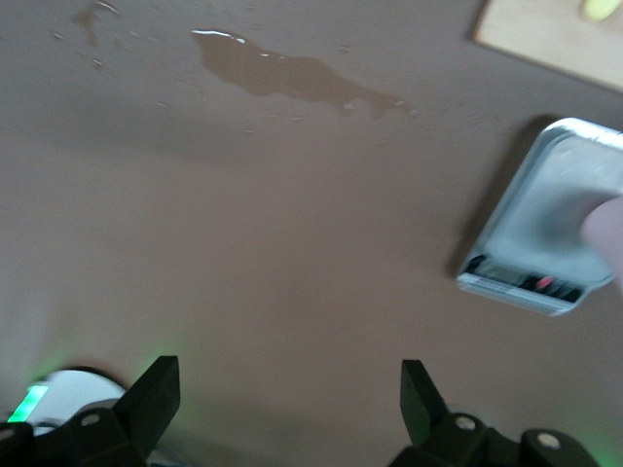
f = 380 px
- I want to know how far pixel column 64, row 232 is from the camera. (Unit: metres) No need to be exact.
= 0.48
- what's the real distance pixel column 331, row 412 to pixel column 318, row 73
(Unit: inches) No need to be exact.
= 20
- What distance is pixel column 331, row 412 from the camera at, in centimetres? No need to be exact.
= 61
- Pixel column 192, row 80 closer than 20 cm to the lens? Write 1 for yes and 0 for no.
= 0
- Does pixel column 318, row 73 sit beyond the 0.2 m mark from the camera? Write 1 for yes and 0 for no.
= 1
